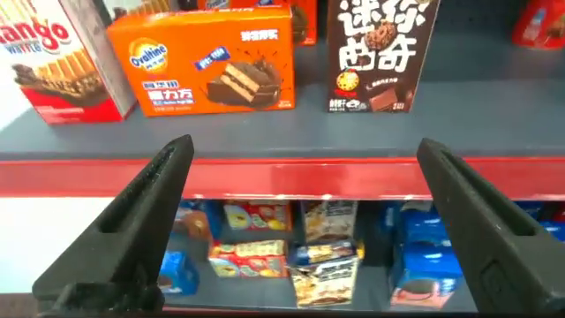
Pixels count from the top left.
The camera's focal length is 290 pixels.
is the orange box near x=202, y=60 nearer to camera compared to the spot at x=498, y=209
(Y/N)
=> N.
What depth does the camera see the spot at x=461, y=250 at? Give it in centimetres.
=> 9.5 centimetres.
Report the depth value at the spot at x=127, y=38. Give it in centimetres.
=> 27.5 centimetres.
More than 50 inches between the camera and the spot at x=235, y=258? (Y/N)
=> N.
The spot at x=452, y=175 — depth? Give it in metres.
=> 0.100 metres.
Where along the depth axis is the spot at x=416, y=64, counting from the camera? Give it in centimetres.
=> 27.3 centimetres.
